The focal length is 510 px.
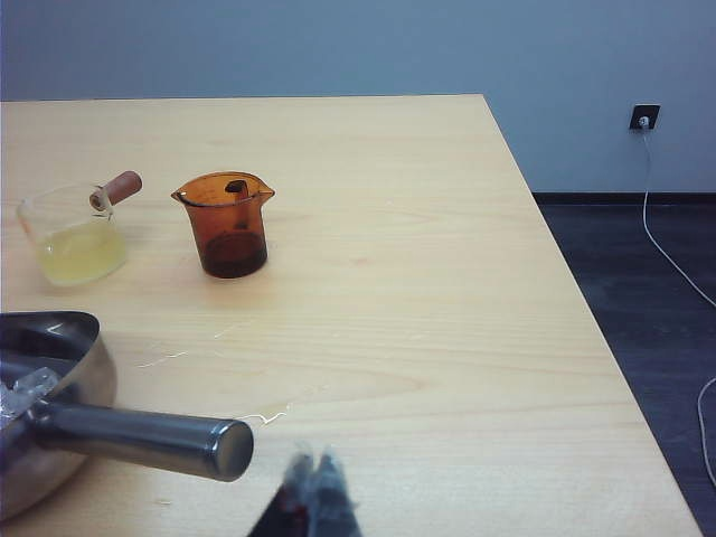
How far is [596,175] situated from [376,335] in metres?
1.870

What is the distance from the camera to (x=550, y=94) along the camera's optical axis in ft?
5.743

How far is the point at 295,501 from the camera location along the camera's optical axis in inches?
3.23

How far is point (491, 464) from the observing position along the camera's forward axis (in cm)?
24.3

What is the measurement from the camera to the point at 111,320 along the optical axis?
1.113 feet

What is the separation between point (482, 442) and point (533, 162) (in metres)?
1.813

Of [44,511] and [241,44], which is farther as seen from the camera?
[241,44]

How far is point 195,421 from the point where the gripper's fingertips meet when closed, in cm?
8.9

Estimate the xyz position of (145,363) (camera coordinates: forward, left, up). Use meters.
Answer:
(0.306, 0.131, -0.058)

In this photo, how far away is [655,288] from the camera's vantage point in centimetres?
159.0

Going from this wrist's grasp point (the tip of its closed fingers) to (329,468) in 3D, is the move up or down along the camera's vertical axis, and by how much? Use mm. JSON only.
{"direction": "down", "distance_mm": 59}

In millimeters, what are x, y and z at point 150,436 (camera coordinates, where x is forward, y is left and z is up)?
(171, 72, -57)

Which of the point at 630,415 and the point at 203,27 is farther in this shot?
the point at 203,27

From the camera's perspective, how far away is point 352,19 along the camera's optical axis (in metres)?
1.581

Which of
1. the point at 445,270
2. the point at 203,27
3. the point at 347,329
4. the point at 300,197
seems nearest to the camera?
the point at 347,329

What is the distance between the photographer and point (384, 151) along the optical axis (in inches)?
22.77

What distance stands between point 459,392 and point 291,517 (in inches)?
8.40

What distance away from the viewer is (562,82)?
172.7 centimetres

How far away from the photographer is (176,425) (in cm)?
17.0

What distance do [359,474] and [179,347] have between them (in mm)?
144

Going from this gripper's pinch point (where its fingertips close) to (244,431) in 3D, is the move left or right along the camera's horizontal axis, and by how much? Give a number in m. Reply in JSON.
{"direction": "left", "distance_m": 0.030}

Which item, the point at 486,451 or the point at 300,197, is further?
the point at 300,197

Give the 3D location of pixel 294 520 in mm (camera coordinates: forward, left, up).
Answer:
(78, 11, -39)

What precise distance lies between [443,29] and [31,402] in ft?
5.488

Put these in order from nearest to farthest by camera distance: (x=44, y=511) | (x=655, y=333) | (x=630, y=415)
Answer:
(x=44, y=511)
(x=630, y=415)
(x=655, y=333)

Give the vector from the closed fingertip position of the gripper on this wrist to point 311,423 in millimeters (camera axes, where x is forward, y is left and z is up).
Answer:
(170, 19, -44)

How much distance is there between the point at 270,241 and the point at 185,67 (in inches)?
59.49
